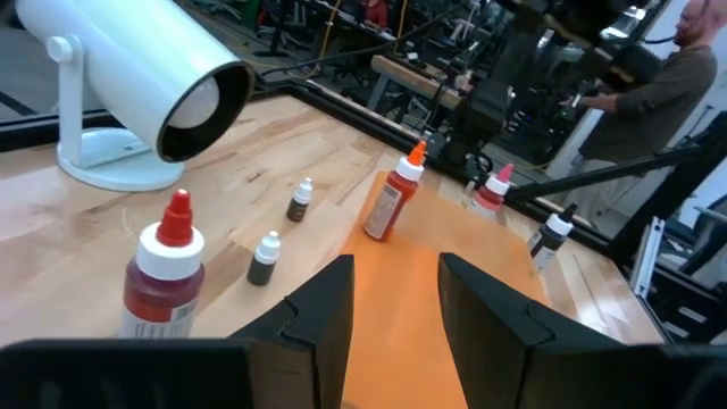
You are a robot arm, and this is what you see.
Operator: To get to the red bottle at 165,270, which way along the depth axis does the orange-tipped bottle at 402,181 move, closer to the camera or farther from it?
Robot: closer
Operator: Given that the red bottle at 165,270 won't move, must the orange-tipped bottle at 402,181 go left or right to reach it?
Robot: left
Operator: Is the width of the orange-tipped bottle at 402,181 greater than 1 centimetre? (Y/N)
Robot: Y
Operator: Using the orange-tipped bottle at 402,181 as the anchor, which vertical direction in the image is the red bottle at 165,270? Answer up or down.
Robot: down
